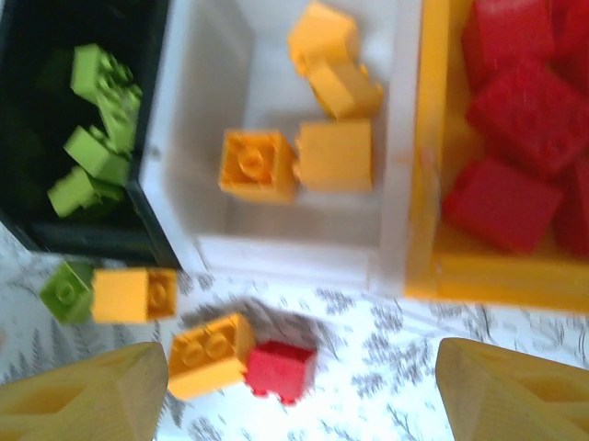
Operator: If you kept only the pixel columns with index below width / 2, would the part of the orange bin at pixel (428, 138) still be visible?
Robot: no
Operator: To drag the orange bin at pixel (428, 138) toward the centre of the photo, which way should it be pulled, left or right?
Robot: left
